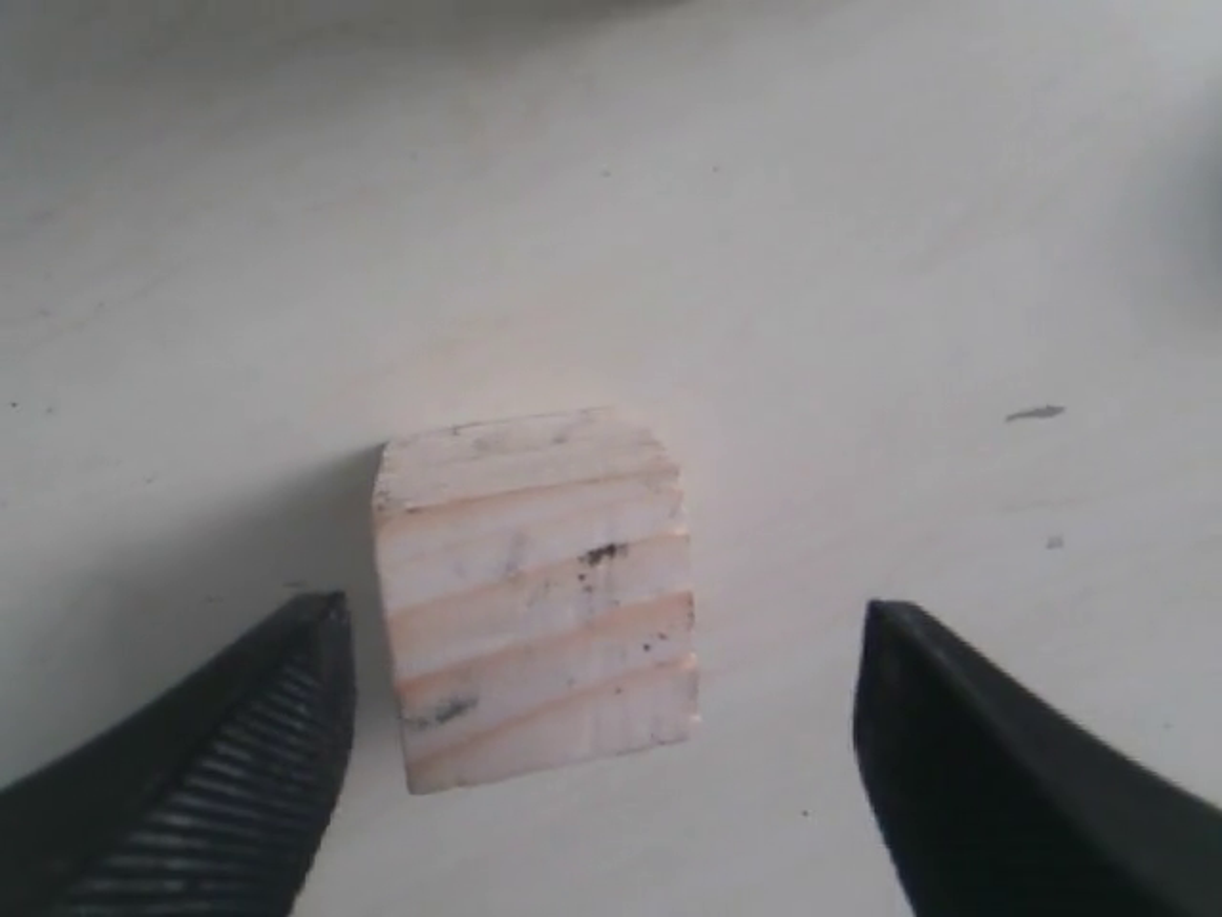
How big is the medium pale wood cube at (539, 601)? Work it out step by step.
Real size ≈ 6.4 cm
Endpoints: (513, 420), (563, 763)
Size in pixels = √((563 - 513)² + (763 - 420)²) = 347 px
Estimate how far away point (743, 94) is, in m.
0.185
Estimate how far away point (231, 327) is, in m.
0.179
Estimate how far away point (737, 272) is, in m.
0.193
